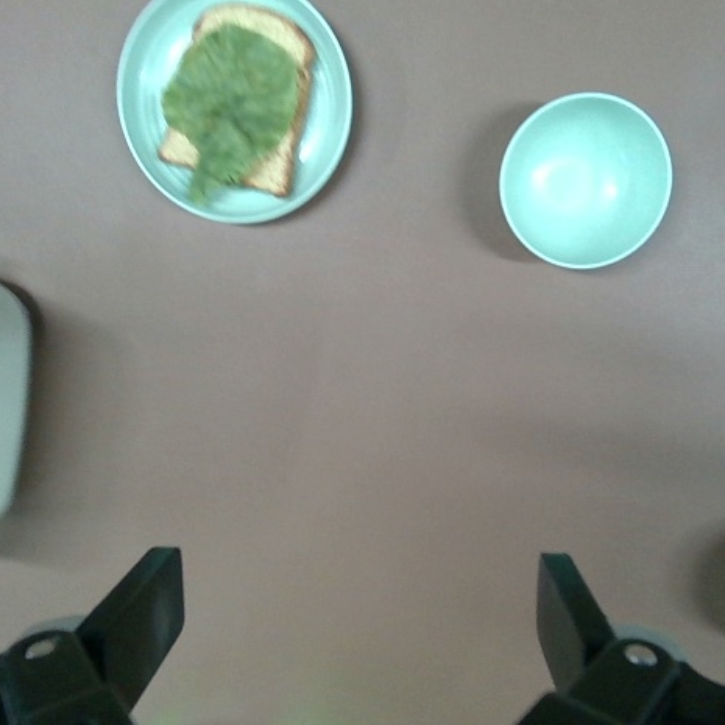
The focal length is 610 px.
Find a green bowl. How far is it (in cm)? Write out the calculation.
Position in the image: (587, 164)
Endpoints: (523, 243), (649, 117)
Apparent size = √((649 - 523)² + (243 - 117)²) = 178 px
True size ≈ 13.6 cm
Depth = focal length · true size / apparent size = 610 · 13.6 / 178 = 46.6 cm
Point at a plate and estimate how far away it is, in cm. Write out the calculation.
Position in the image: (156, 42)
Endpoints: (117, 100), (351, 100)
Apparent size = 351 - 117 = 234 px
True size ≈ 19.8 cm
Depth = focal length · true size / apparent size = 610 · 19.8 / 234 = 51.6 cm
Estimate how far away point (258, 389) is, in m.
0.578
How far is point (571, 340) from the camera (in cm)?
55.8
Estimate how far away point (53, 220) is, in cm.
55.5
